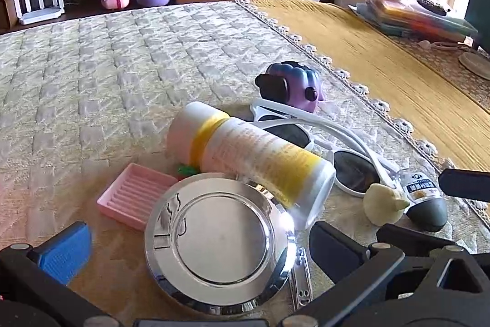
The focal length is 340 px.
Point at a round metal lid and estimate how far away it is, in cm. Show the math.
Location: (218, 243)
Edges: (150, 214), (287, 277)
Size in the image = √((287 - 150)² + (277 - 214)²) = 151 px
Physical size ≈ 7.3 cm
Depth = focal length × physical size / size in the image = 340 × 7.3 / 151 = 16.4 cm
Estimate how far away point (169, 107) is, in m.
0.304
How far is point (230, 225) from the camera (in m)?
0.160
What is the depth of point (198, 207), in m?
0.165
